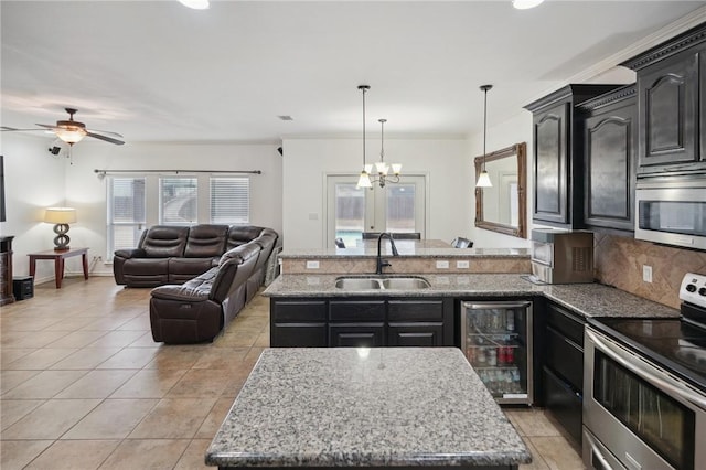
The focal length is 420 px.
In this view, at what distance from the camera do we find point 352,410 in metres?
1.20

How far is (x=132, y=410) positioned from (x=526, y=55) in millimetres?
3934

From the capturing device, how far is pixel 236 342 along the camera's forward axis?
4.41m

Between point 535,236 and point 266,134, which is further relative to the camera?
point 266,134

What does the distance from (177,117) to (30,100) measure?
1.55 m

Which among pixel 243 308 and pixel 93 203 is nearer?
pixel 243 308

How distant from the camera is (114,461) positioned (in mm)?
2395

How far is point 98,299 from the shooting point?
6.26 metres

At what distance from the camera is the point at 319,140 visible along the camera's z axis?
703cm

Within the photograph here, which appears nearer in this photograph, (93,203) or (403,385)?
(403,385)

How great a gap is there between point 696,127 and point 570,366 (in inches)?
57.3

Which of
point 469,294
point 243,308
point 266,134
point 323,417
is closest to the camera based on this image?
point 323,417

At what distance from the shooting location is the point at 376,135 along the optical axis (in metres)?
6.91

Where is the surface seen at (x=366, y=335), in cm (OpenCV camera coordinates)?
(10, 72, 295)

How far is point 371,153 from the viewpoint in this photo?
7137 mm

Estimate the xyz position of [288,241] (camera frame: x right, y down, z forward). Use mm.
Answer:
(-1101, 104, 7090)

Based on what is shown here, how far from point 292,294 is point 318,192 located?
432cm

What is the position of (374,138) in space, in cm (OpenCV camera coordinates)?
(36, -164, 704)

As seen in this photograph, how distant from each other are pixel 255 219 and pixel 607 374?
22.1ft

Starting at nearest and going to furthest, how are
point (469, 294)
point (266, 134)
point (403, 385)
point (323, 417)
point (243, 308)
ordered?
point (323, 417), point (403, 385), point (469, 294), point (243, 308), point (266, 134)

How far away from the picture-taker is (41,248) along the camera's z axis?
294 inches

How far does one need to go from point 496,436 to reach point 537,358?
6.83 ft

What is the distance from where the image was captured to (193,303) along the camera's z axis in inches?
168
